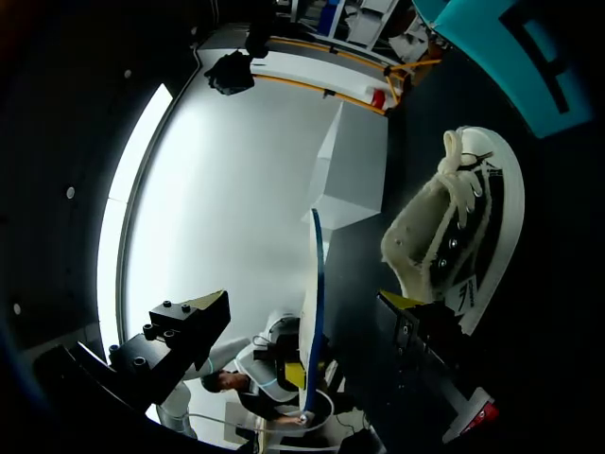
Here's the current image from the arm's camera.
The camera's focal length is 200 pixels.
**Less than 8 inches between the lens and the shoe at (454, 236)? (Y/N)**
Y

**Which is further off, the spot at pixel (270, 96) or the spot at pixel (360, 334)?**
spot at pixel (270, 96)

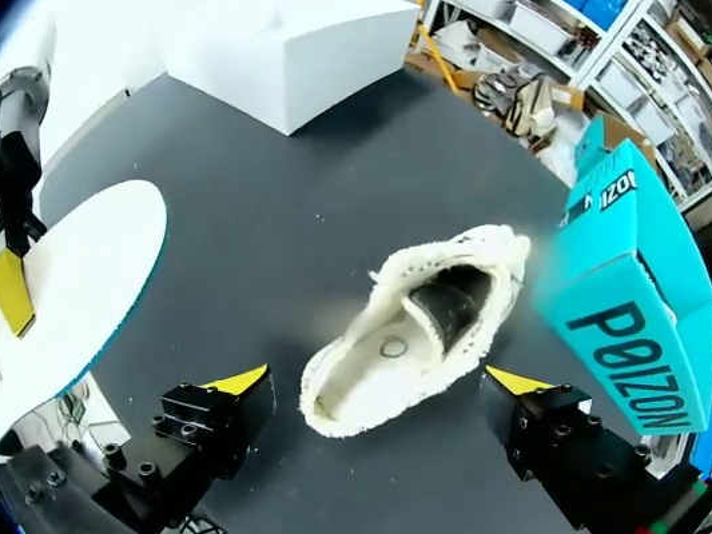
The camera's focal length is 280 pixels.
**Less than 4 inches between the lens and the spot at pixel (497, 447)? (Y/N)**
N

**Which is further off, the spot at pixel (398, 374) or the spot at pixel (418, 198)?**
spot at pixel (418, 198)

